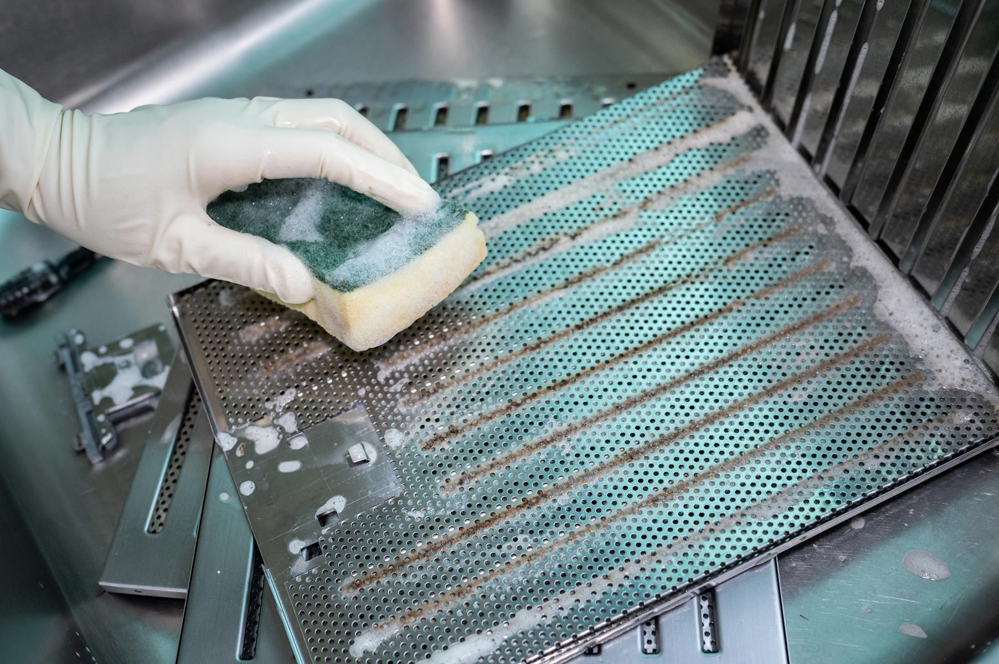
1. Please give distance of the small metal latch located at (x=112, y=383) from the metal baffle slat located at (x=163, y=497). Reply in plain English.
86 mm
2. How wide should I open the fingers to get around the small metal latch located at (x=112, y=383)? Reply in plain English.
58 mm, roughly.
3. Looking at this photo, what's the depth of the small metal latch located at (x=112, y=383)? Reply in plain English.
Close to 647 mm.
